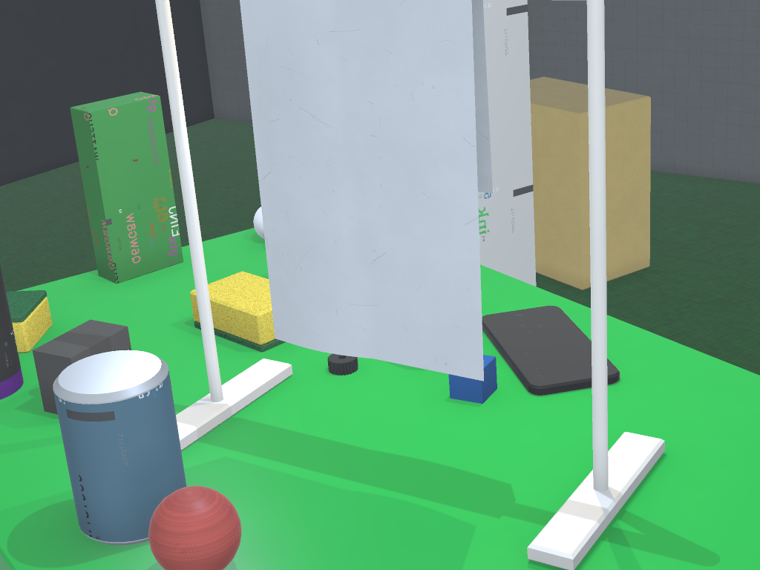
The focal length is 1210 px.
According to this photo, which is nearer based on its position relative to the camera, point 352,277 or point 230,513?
point 230,513

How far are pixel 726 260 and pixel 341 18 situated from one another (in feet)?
9.417

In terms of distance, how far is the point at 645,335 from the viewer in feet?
3.393

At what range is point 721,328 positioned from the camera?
3006mm

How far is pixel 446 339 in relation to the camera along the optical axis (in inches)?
31.30

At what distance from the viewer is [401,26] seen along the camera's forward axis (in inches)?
29.07

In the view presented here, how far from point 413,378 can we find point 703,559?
32.7 cm

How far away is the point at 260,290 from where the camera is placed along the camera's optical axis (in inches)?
43.38

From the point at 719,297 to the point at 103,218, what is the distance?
2.292 metres

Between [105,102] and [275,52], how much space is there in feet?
1.583

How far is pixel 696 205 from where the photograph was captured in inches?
154.23

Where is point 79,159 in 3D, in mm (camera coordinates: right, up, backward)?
(-307, 128, -1234)

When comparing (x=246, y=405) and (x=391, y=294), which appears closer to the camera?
(x=391, y=294)

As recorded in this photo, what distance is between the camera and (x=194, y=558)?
71.7cm

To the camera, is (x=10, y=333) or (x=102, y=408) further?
(x=10, y=333)

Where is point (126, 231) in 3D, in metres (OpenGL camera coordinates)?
(-0.262, 0.055, -1.248)

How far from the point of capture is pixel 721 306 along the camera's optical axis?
10.292ft
